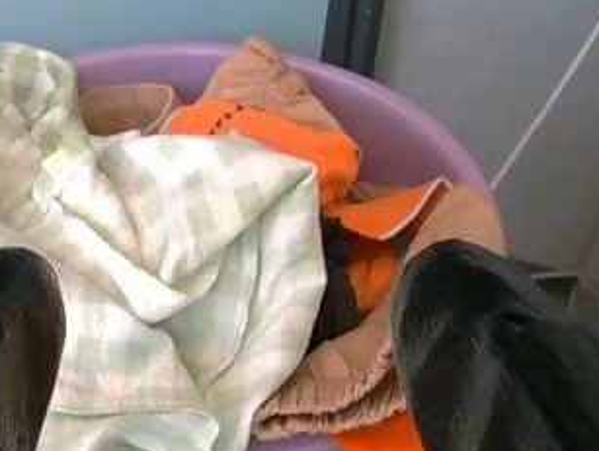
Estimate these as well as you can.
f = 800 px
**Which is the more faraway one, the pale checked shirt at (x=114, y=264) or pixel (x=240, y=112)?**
pixel (x=240, y=112)

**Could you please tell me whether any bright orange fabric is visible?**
Yes, some bright orange fabric is visible.

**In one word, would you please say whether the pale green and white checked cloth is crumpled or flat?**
Crumpled

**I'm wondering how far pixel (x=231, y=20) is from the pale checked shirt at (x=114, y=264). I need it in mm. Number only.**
315

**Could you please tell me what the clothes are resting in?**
The clothes are resting in a purple tub.

